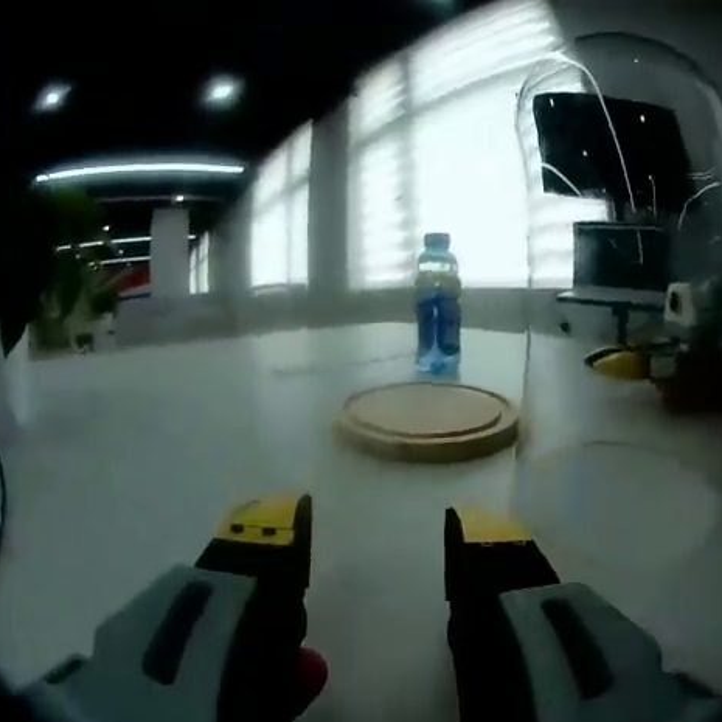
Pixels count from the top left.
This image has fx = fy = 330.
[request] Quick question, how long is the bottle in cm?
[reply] In real life, the bottle is about 21.6 cm long.
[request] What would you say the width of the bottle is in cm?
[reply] The bottle measures 6.4 cm across.
